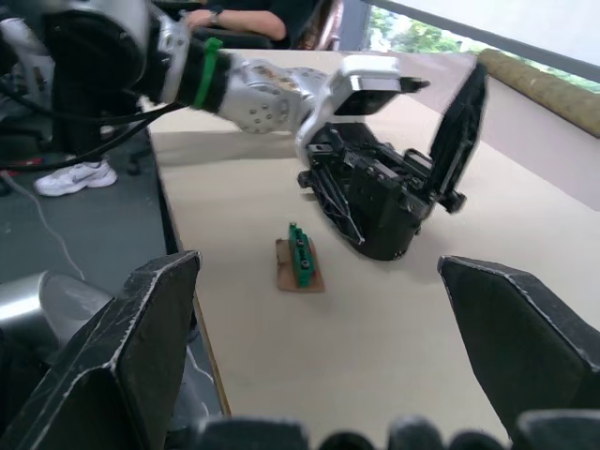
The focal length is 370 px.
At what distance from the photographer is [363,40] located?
1391 millimetres

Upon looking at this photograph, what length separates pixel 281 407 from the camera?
6.63 inches

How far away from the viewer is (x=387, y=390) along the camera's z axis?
0.591ft

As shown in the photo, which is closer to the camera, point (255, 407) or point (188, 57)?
point (255, 407)

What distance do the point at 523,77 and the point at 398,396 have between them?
24.01 inches

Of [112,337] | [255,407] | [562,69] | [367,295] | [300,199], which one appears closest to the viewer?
[112,337]

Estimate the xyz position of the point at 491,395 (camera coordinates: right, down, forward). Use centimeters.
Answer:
(4.3, 3.8, 8.1)

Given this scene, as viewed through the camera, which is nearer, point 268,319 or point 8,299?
point 268,319

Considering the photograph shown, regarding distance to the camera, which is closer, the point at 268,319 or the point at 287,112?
the point at 268,319

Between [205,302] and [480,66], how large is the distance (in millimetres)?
198

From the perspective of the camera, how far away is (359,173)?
9.84 inches

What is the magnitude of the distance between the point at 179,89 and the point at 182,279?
0.834ft

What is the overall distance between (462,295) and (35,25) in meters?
0.279

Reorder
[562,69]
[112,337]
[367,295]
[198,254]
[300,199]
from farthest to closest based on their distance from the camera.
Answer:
1. [562,69]
2. [300,199]
3. [367,295]
4. [198,254]
5. [112,337]

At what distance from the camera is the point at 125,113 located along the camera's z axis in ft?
0.949

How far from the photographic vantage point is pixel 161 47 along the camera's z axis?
0.273 meters

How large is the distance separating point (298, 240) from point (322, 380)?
3.69 inches

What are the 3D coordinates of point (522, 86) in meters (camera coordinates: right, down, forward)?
(0.360, -0.222, 0.588)

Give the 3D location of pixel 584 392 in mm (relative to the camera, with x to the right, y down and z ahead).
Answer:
(46, 28, 59)

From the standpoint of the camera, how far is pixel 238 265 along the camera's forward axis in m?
0.236

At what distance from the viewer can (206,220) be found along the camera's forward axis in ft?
0.878

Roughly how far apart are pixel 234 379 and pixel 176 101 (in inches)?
9.21

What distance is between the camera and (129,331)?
62 mm
